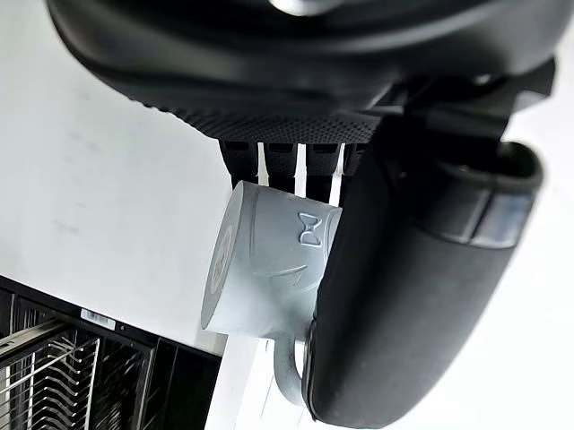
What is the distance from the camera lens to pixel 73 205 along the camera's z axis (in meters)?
0.394

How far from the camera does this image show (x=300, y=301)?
102 millimetres

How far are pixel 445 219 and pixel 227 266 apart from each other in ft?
0.260

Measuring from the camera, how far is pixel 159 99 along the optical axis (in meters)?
0.055

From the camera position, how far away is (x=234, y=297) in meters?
0.099

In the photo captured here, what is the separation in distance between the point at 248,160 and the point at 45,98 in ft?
1.483

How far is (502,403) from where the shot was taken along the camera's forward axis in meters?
0.457

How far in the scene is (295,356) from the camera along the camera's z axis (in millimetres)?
100

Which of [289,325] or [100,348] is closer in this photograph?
[289,325]

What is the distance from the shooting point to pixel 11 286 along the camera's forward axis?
43.5 cm

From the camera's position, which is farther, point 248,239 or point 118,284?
point 118,284

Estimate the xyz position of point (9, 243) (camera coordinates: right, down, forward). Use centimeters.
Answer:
(-46.7, 2.4, 41.9)

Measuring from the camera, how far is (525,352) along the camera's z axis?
439 millimetres

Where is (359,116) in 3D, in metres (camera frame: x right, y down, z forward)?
(0.014, -0.027, 0.065)

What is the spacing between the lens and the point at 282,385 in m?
0.094

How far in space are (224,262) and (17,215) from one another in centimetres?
51.3

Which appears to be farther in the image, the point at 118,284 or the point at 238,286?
the point at 118,284

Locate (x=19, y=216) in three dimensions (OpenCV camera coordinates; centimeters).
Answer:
(-43.9, -1.9, 40.9)

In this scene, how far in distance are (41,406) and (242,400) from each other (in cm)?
42.0

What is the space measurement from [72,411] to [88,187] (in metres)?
0.401

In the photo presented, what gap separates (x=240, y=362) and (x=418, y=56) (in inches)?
14.83
